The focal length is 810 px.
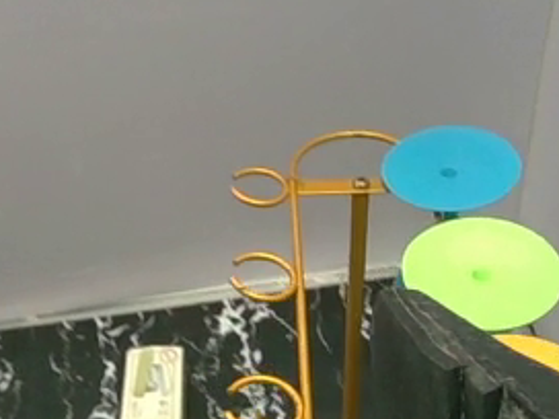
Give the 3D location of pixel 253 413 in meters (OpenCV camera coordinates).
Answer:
(-0.024, 0.187, 0.741)

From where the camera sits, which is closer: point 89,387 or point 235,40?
point 235,40

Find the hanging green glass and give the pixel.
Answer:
(483, 274)

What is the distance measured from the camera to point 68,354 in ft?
2.648

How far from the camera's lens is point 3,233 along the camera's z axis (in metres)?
0.807

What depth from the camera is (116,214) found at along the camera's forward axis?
813mm

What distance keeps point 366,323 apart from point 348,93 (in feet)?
0.743

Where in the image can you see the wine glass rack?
[354, 325]

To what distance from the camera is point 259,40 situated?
0.719 metres

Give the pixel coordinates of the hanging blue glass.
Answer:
[449, 167]

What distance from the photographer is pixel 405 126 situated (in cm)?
79.8

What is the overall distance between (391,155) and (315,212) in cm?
37.9

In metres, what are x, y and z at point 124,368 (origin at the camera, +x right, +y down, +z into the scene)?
(-0.154, 0.157, 0.790)

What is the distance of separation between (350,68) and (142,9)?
197mm

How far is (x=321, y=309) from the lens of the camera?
83.7 cm

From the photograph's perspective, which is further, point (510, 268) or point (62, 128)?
point (62, 128)

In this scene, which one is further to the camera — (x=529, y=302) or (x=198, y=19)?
(x=198, y=19)

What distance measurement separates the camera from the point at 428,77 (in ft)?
2.502

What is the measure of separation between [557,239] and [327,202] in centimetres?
22.4

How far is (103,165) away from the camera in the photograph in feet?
2.544
